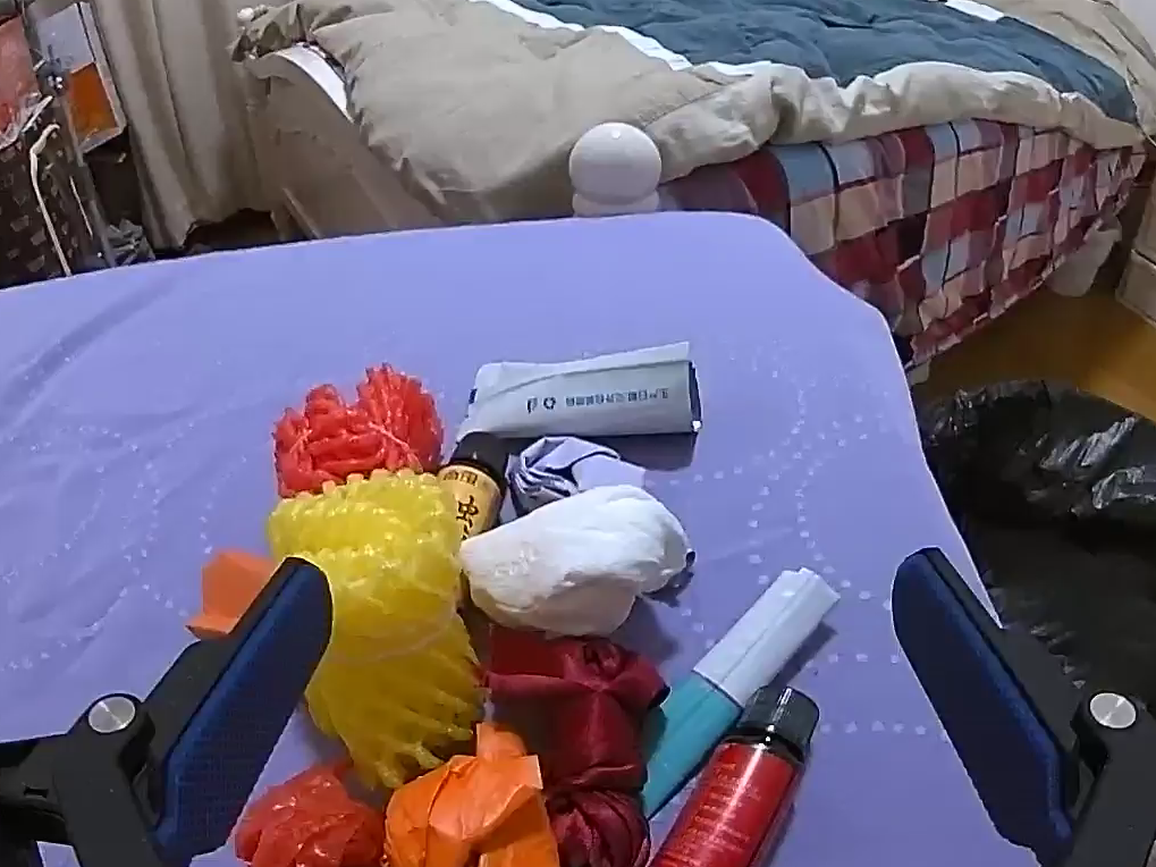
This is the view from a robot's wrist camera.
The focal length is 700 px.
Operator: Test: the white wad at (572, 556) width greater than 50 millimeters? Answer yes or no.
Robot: No.
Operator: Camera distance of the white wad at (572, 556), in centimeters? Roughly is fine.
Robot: 17 centimeters from the camera.
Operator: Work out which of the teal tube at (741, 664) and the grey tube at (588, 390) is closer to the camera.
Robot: The teal tube, I think.
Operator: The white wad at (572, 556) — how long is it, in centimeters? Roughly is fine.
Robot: Around 6 centimeters long.
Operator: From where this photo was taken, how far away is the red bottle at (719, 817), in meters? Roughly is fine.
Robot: The depth is 0.14 meters.
